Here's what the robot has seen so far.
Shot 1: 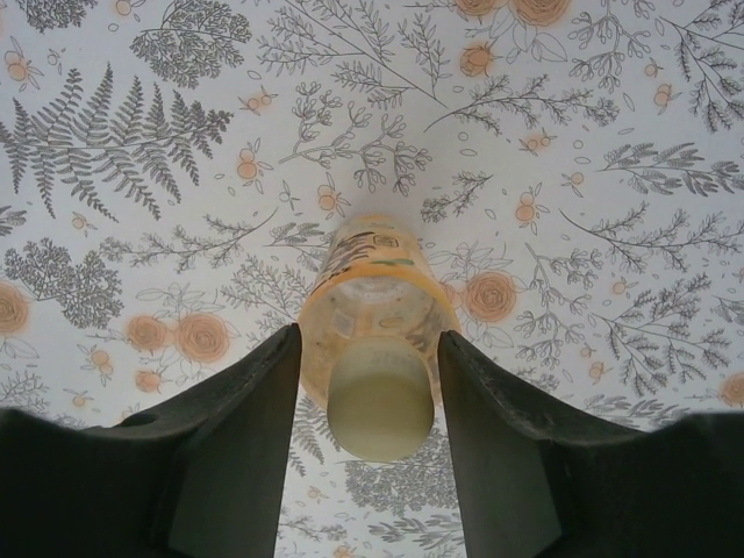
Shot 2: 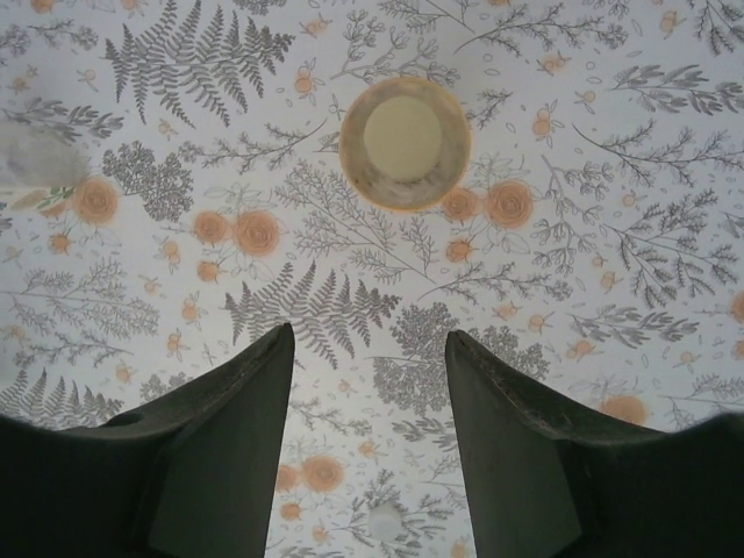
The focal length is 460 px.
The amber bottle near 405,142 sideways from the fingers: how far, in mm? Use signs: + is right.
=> +13
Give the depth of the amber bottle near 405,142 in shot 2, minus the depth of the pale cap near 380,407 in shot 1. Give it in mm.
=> 55
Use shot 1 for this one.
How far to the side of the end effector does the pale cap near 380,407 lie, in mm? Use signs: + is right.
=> +4
